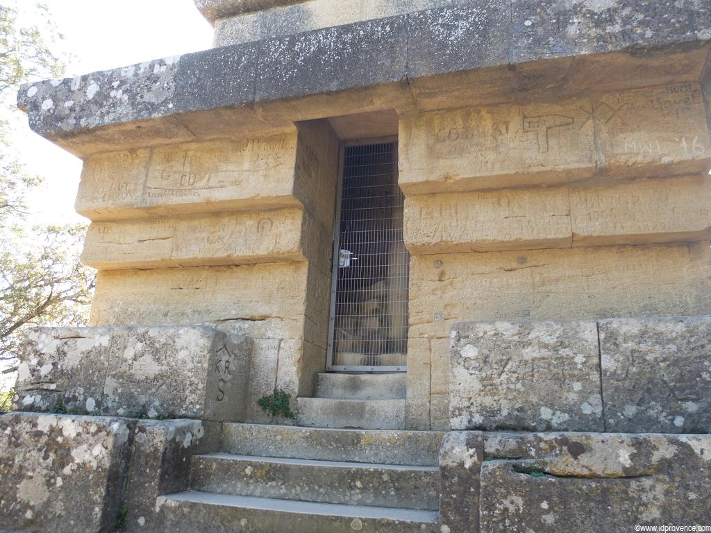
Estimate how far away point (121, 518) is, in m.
2.992
